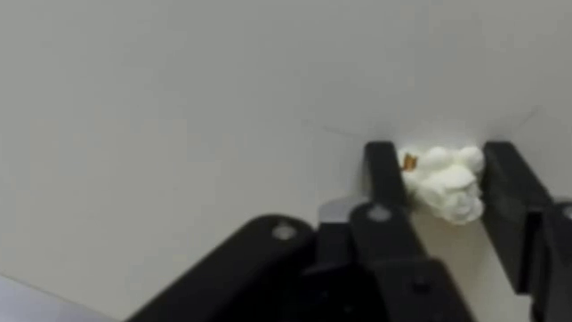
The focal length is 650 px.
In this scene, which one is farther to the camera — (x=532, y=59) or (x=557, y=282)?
(x=532, y=59)

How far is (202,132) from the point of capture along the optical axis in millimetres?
170

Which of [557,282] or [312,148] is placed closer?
[557,282]

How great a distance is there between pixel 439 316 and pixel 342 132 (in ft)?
0.265

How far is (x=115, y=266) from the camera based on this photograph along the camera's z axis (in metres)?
0.192

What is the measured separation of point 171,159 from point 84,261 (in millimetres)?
43

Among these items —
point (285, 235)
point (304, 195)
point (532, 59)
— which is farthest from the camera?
point (304, 195)

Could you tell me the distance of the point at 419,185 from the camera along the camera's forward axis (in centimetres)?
16.6

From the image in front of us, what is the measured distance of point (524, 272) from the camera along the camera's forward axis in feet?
0.462

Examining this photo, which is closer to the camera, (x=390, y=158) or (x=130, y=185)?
(x=390, y=158)

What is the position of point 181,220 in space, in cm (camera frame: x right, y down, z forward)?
(-2.8, 1.6, 18.3)

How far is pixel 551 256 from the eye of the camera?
123 millimetres

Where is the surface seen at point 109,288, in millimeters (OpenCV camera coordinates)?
(-51, 37, 196)

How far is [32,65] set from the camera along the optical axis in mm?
164

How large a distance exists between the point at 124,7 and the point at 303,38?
0.141 ft

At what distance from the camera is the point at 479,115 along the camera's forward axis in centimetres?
16.2

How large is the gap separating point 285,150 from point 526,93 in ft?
0.205

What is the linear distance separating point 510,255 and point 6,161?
0.130 meters

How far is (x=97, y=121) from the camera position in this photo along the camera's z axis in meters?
0.171

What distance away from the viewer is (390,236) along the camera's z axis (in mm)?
120

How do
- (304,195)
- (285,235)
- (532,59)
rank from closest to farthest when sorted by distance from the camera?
(285,235), (532,59), (304,195)

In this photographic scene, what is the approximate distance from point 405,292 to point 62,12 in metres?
0.108

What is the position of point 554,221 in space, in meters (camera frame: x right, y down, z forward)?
(0.052, 0.012, 0.124)
